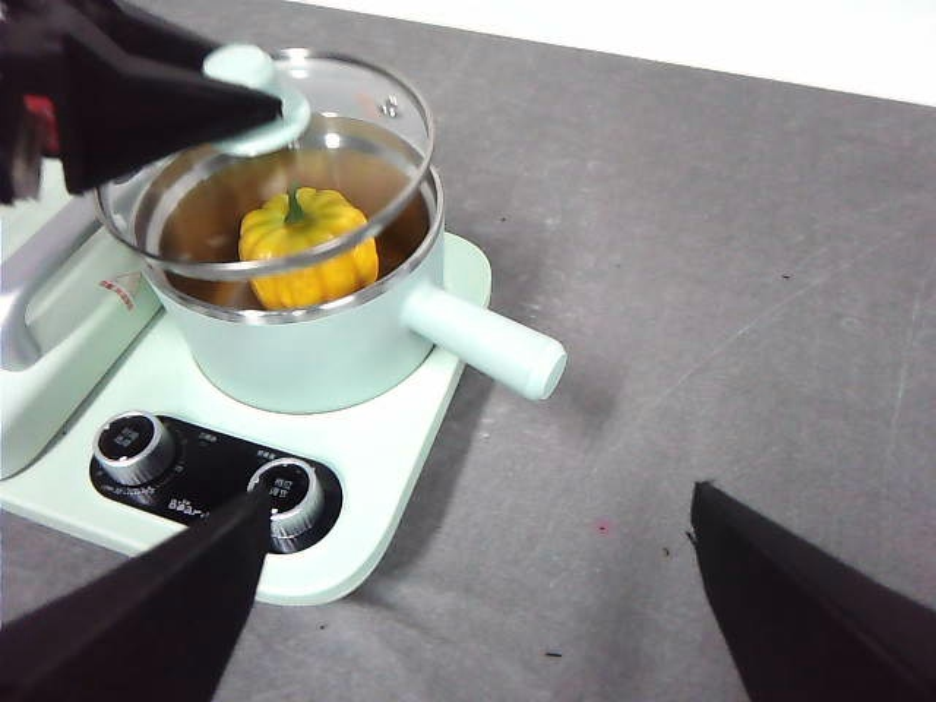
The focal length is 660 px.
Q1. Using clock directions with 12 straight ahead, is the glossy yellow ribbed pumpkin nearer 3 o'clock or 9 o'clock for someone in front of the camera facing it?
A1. 3 o'clock

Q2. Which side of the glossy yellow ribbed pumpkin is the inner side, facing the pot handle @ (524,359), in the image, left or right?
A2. right

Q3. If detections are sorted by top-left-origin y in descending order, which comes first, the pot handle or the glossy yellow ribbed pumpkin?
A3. the pot handle

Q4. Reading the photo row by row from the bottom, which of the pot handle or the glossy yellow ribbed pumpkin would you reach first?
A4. the pot handle

